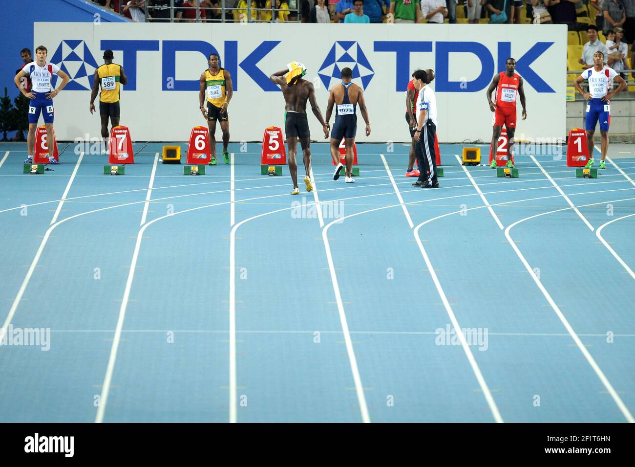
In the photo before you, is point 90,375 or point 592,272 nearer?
point 90,375

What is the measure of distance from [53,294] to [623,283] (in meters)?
5.74

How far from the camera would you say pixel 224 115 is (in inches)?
731

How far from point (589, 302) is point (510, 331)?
4.12 ft

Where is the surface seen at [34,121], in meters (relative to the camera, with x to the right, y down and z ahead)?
(-4.84, -1.92, 17.55)

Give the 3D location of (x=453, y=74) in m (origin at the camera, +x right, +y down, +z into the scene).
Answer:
(2.92, -3.41, 22.02)

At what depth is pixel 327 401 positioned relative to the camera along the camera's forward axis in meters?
7.50

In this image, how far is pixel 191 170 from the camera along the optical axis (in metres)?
17.5

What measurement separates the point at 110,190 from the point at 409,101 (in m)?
4.86

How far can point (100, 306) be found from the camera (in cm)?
956

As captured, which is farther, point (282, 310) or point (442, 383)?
point (282, 310)

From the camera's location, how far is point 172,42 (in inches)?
854

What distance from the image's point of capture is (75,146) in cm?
2119

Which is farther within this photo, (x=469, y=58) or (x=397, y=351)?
(x=469, y=58)

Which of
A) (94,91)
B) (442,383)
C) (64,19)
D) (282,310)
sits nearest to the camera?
(442,383)

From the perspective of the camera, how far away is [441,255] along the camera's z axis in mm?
11484

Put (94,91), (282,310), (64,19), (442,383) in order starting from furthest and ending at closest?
(64,19) → (94,91) → (282,310) → (442,383)

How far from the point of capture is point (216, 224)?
42.2 feet

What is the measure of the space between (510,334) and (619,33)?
16985 mm

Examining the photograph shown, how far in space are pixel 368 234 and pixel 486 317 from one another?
3145 millimetres

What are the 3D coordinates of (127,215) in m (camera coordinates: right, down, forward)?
(-2.48, -0.23, 13.36)

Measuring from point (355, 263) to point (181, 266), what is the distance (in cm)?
187

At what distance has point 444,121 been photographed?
22.2 m
